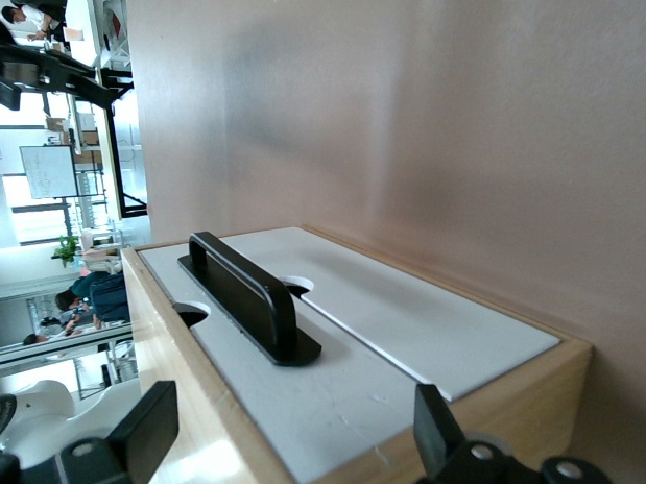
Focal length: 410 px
Q1. Which is the closer of the two, the wide black bar handle seen at <244, 296> or the top drawer seen at <304, 394>?
A1. the top drawer

Q2. Which is the closer of the two, the surface at <471, 105> or the surface at <134, 56>?
A2. the surface at <471, 105>

Q3. Which is the closer of the two, the surface at <347, 190> or the surface at <532, 204>?
A3. the surface at <532, 204>

